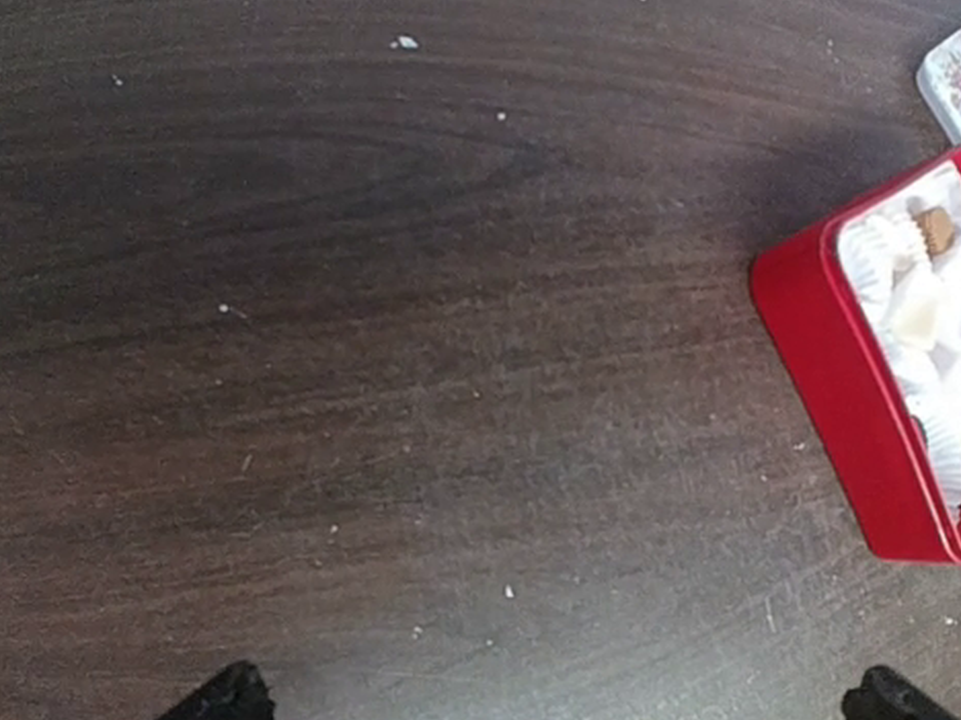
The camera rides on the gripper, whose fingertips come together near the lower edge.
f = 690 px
Operator: Relative to my fingertips, how far to the side is the red box located at (808, 304)?
Robot: 11.1 centimetres to the right.
Operator: gripper pushed 40 centimetres where it points... still short of the red box located at (808, 304)? (Y/N)
Robot: N.
